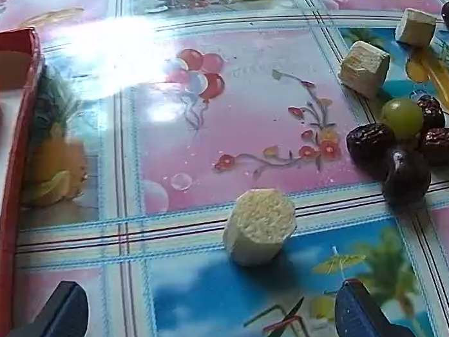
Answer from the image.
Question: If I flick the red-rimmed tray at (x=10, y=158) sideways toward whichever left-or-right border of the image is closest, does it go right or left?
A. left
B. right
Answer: A

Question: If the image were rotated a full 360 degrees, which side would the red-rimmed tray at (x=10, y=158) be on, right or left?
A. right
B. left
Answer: B

